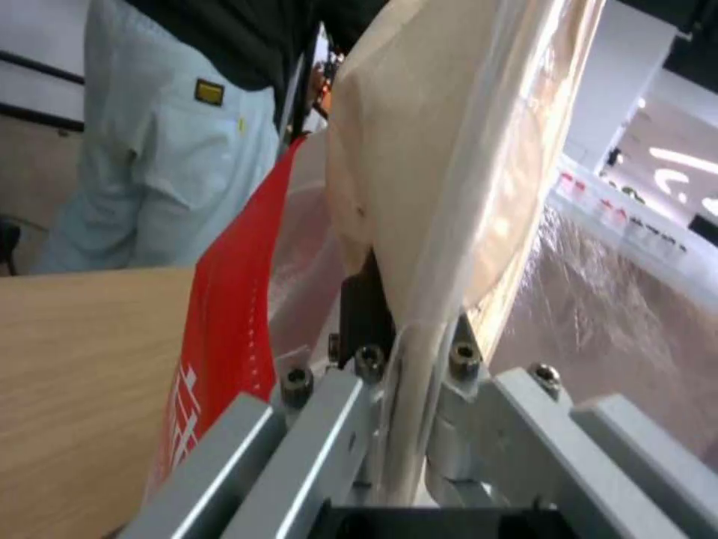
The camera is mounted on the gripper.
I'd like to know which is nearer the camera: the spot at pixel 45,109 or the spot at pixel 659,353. The spot at pixel 659,353.
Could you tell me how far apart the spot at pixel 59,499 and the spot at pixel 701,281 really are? ~479 millimeters.
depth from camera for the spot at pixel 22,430 ~273 millimeters.
